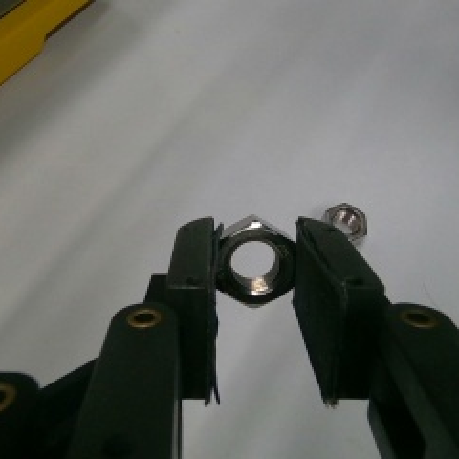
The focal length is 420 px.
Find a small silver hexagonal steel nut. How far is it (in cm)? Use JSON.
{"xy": [343, 215], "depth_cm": 20.8}
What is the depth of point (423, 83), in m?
0.266
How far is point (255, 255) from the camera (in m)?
0.205
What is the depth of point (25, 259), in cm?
20.1
